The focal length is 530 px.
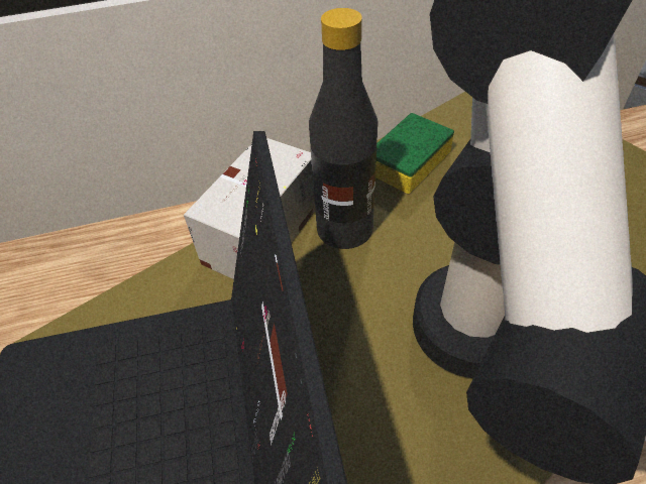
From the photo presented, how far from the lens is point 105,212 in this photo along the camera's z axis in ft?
3.120

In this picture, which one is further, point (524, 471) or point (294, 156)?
point (294, 156)

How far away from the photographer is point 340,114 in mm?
426

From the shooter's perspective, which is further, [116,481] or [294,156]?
[294,156]

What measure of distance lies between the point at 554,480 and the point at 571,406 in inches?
8.40

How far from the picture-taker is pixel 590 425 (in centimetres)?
22.3

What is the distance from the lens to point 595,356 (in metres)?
0.231

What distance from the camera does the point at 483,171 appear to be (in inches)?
11.62

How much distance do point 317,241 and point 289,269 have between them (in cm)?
27.1

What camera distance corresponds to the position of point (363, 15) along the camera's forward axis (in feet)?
2.627

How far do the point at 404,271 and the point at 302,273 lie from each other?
0.101m

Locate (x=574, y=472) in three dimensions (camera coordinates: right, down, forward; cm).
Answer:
(12.3, 11.2, 25.7)

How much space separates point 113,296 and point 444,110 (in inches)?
18.09

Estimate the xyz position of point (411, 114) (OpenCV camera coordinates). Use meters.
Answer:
(0.106, -0.153, 0.632)

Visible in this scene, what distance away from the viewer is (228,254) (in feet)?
1.615

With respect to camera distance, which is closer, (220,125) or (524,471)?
(524,471)

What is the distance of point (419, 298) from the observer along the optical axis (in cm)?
46.1
